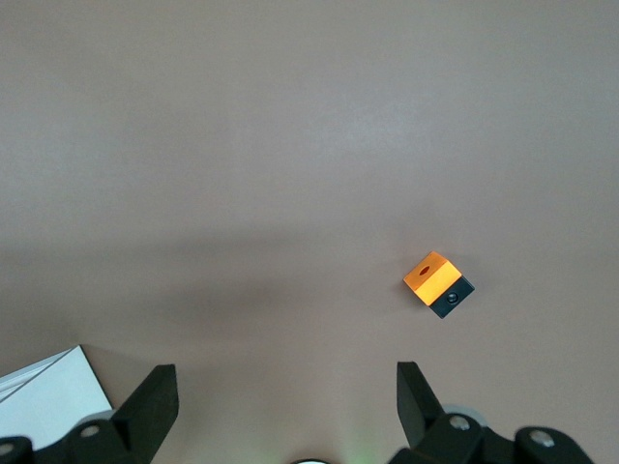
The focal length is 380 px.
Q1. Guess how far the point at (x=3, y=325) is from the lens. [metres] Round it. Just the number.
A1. 0.66

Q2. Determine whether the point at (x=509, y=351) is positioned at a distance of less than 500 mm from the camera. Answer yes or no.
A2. no

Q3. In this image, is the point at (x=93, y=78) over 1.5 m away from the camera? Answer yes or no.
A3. no

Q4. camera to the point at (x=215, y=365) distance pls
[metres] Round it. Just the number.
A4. 0.68

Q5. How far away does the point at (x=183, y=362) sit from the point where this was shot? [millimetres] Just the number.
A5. 675

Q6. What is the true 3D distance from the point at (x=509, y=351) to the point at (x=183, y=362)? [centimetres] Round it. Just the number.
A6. 59

